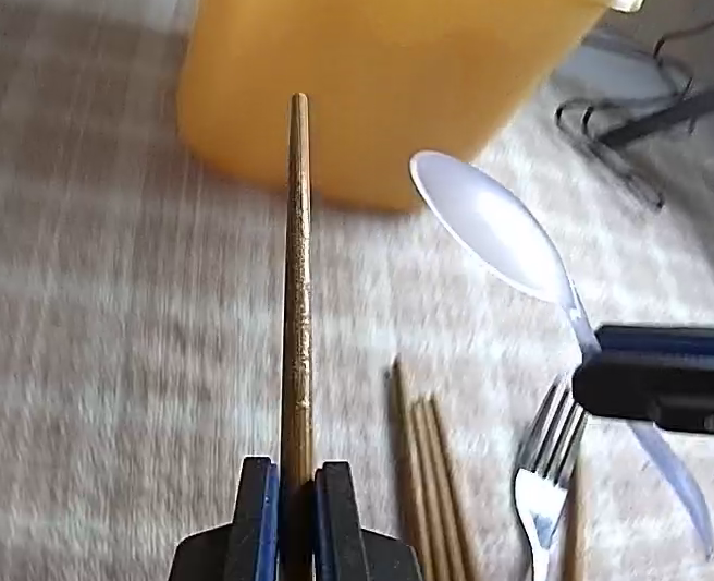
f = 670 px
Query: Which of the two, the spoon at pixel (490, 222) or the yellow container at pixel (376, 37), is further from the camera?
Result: The yellow container is deeper.
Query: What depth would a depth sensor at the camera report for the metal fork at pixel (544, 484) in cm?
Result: It's 23.8 centimeters away.
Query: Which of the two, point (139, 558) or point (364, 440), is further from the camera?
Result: It's point (364, 440).
